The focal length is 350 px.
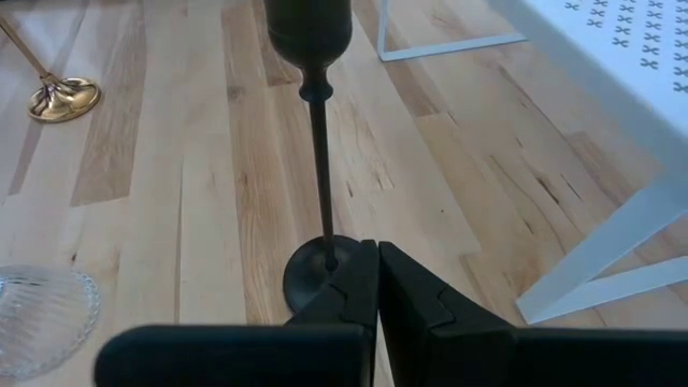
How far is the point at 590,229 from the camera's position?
0.267 meters

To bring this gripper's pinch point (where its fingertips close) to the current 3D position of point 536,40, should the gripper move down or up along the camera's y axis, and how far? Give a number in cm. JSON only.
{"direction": "up", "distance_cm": 9.1}

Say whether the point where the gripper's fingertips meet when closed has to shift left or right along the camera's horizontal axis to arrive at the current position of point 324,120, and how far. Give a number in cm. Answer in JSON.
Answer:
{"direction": "left", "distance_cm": 1.8}

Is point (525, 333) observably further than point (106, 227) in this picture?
No

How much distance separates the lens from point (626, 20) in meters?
0.155

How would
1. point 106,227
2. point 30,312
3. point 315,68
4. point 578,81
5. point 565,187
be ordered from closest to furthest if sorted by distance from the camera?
point 315,68 → point 578,81 → point 30,312 → point 106,227 → point 565,187

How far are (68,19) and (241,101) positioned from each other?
0.306 meters

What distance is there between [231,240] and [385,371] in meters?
0.141

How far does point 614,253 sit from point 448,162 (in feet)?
0.550

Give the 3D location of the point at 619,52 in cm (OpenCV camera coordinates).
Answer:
(11.1, -5.8, 14.0)

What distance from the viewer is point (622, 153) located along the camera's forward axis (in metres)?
0.313

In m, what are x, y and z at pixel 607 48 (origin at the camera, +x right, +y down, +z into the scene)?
(0.107, -0.060, 0.141)

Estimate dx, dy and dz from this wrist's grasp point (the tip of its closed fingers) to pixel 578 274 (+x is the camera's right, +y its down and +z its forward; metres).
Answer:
(0.105, 0.020, 0.063)

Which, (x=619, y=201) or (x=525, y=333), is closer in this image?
(x=525, y=333)

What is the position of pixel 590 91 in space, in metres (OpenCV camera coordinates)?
(0.099, -0.042, 0.140)

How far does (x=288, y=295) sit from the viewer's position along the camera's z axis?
0.753ft

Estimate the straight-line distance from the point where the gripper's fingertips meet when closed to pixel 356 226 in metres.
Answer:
0.160

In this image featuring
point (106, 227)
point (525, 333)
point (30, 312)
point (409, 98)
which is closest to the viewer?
point (525, 333)

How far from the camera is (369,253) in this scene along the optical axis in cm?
9.2

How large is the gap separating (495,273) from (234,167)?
0.737 feet

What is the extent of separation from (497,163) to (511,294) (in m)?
0.119

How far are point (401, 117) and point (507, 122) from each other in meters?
0.103

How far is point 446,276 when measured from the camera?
0.244m

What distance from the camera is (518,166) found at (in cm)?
30.4

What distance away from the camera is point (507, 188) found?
29.0 centimetres

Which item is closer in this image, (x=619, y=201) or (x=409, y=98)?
(x=619, y=201)

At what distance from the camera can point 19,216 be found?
27.4 centimetres
